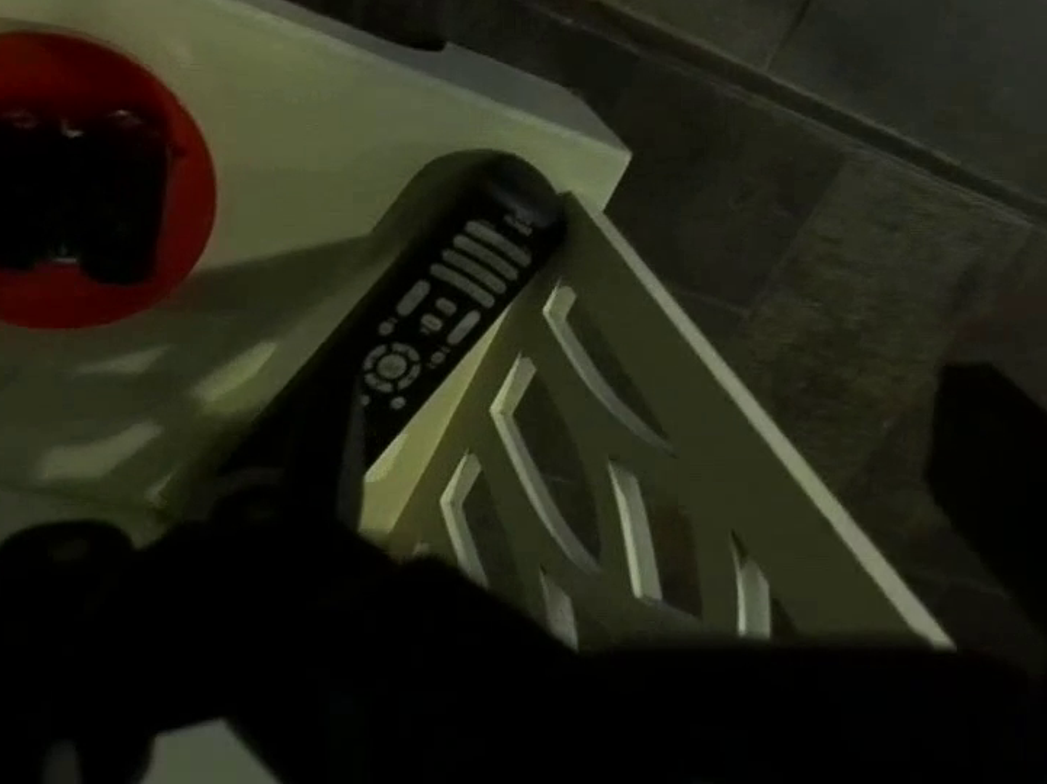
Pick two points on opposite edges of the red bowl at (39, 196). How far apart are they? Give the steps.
True span ≈ 11.5 cm
Endpoints: (6, 321), (82, 39)
Span in the image = √((82 − 6)² + (321 − 39)²) = 292 px
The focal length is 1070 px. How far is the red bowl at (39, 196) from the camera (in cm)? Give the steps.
Distance from the camera = focal length × true span / span in the image = 1070 × 11.5 / 292 = 42.1 cm
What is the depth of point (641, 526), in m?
0.40
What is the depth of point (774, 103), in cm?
60.7
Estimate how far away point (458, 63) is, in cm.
49.4
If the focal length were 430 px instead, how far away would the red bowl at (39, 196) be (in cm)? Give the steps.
Distance from the camera = focal length × true span / span in the image = 430 × 11.5 / 292 = 16.9 cm
